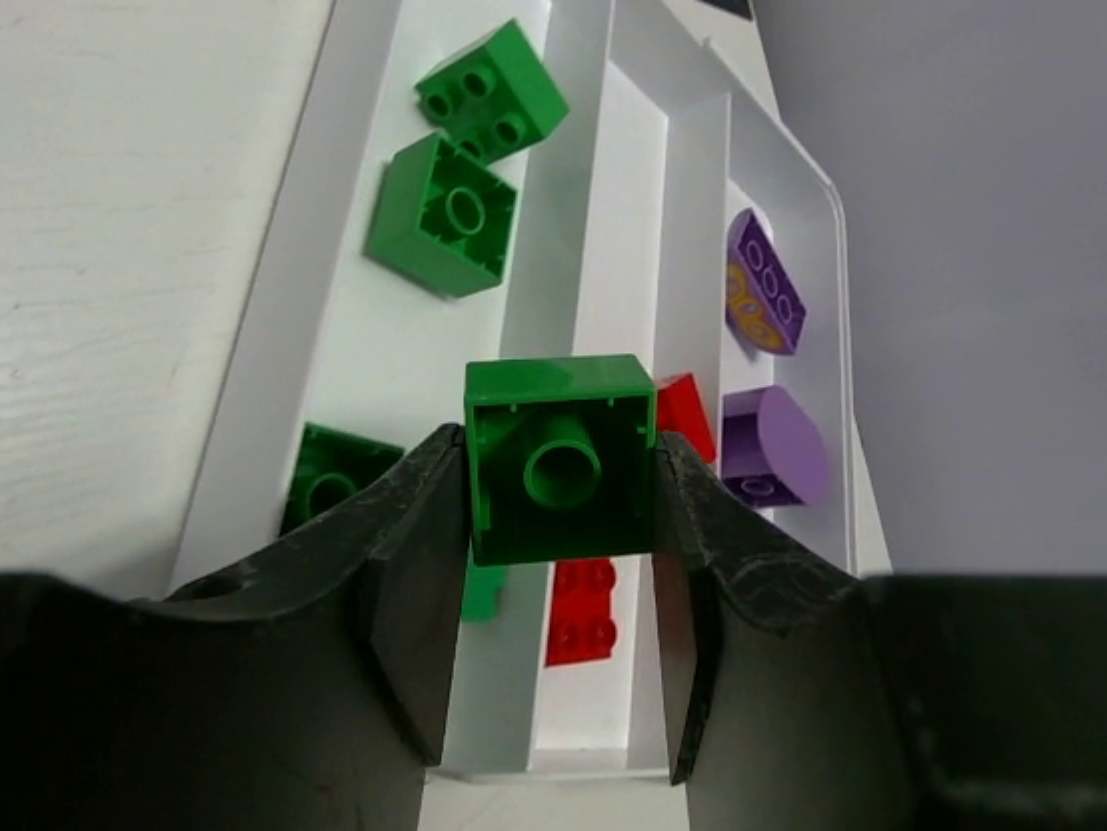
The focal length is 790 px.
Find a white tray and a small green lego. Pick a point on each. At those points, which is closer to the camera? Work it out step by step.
White tray: at (666, 146), depth ≈ 34.8 cm
Small green lego: at (558, 426), depth ≈ 13.1 cm
Compare the depths: 13.1 < 34.8
Closer to the camera: small green lego
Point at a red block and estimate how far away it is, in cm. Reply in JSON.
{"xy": [682, 412], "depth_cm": 26.1}
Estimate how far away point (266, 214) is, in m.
0.193
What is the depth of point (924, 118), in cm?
48.7
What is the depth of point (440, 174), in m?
0.215
